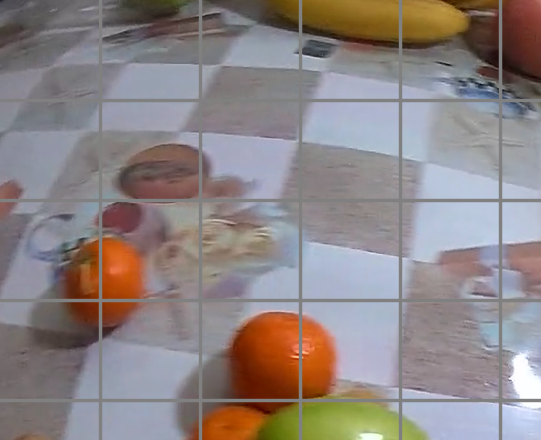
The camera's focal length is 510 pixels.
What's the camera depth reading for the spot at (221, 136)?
Roughly 27.9 cm.
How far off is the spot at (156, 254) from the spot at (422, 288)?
They're about 12.3 cm apart.
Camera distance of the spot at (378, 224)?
The camera is 23.5 cm from the spot at (378, 224).
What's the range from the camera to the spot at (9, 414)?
It's about 19.7 cm away.
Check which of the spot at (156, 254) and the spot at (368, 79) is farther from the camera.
The spot at (368, 79) is the more distant one.
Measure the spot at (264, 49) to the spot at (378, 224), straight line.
Roughly 16.1 cm in a straight line.
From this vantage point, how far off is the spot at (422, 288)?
Approximately 21.3 cm.
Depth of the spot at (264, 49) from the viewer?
Depth: 32.9 cm.
